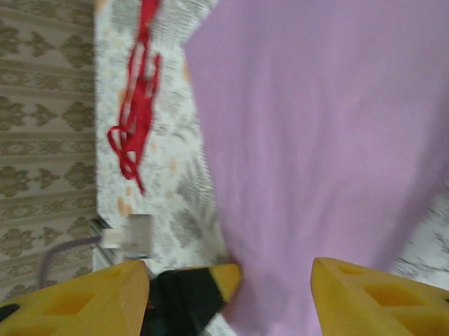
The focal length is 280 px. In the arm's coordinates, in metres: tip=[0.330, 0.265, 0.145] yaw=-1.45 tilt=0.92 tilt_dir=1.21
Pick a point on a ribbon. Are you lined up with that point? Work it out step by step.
Ribbon: pixel (134, 119)
Spot straight below the gripper: (379, 211)
Gap right in the picture: about -0.344 m
Gap up in the picture: about 0.093 m
Picture right, in the arm's axes = (cos(yaw), sin(yaw)) = (cos(-1.45), sin(-1.45)) = (0.121, -0.993)
Picture up, in the arm's axes = (-sin(yaw), cos(yaw)) = (0.993, 0.121)
Move = gap right * picture right + gap up * picture up = -0.344 * (0.121, -0.993) + 0.093 * (0.993, 0.121) = (0.051, 0.353) m
Target = tip + move = (0.330, 0.265) + (0.051, 0.353) = (0.381, 0.618) m
Length of the move = sqrt(0.051^2 + 0.353^2) = 0.357 m
Lined up (within 0.02 m)? 0.357 >= 0.02, so no
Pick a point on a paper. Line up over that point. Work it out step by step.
Paper: pixel (315, 119)
Spot straight below the gripper: (379, 211)
Gap right in the picture: about -0.045 m
Gap up in the picture: about 0.065 m
Picture right, in the arm's axes = (cos(yaw), sin(yaw)) = (cos(-1.45), sin(-1.45)) = (0.121, -0.993)
Picture up, in the arm's axes = (-sin(yaw), cos(yaw)) = (0.993, 0.121)
Move = gap right * picture right + gap up * picture up = -0.045 * (0.121, -0.993) + 0.065 * (0.993, 0.121) = (0.059, 0.053) m
Target = tip + move = (0.330, 0.265) + (0.059, 0.053) = (0.389, 0.318) m
Length of the move = sqrt(0.059^2 + 0.053^2) = 0.079 m
Lined up before the move (within 0.02 m)? 0.079 >= 0.02, so no
